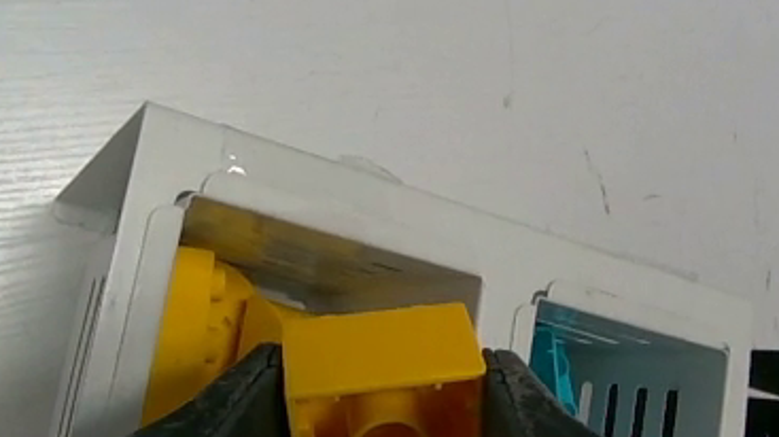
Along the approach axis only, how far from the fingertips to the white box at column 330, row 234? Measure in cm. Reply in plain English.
4 centimetres ahead.
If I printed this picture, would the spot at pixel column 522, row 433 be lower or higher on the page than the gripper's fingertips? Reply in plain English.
The spot at pixel column 522, row 433 is lower in the picture.
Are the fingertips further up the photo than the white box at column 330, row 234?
No.
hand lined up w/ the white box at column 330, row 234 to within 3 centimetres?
Yes.
